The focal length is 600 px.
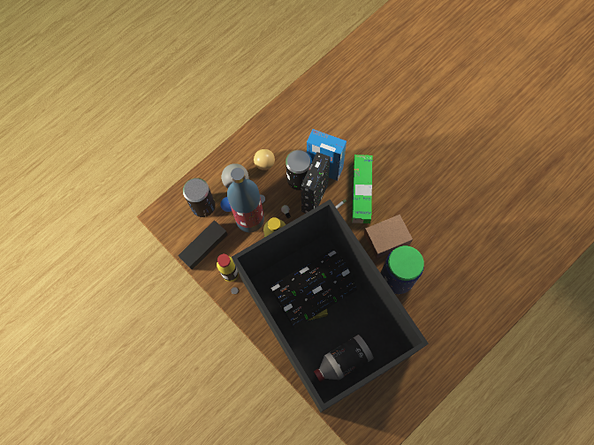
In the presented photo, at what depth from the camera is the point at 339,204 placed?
1.592 metres

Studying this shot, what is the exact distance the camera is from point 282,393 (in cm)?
233.4

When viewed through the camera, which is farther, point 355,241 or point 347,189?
point 347,189

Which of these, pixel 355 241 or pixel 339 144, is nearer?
pixel 355 241

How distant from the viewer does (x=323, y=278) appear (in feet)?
4.561

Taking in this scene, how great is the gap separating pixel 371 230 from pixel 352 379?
36.9 cm

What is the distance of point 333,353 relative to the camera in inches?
55.80

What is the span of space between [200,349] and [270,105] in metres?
1.134

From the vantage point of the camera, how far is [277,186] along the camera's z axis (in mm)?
1621

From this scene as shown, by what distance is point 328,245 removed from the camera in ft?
5.126

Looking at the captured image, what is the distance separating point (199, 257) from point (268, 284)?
0.190m

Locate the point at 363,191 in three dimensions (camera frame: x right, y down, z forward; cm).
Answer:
(17.4, -8.2, 157.6)

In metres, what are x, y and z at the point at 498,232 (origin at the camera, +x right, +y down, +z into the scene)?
(0.517, 0.026, 1.568)

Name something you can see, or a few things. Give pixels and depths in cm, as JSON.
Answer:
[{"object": "jar", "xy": [402, 268], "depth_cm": 138.7}, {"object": "box", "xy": [387, 236], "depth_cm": 152.6}, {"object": "can", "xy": [199, 197], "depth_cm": 148.4}, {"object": "bottle", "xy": [227, 267], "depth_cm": 143.4}]

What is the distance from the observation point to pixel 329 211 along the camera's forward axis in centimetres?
140.0

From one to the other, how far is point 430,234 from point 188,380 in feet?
4.106

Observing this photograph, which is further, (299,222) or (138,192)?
(138,192)

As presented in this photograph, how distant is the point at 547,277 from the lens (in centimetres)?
152.8
